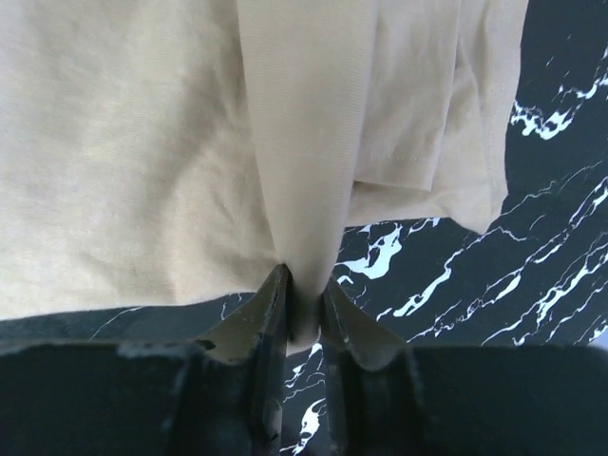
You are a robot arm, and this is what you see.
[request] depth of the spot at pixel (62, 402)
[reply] 3.2 cm
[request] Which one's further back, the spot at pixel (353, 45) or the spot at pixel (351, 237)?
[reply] the spot at pixel (351, 237)
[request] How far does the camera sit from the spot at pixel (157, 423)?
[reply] 3.9 cm
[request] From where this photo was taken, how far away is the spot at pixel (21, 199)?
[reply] 16.4 cm
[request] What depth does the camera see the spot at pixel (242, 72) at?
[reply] 17.2 cm
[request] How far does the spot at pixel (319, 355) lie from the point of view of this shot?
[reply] 25.6 cm
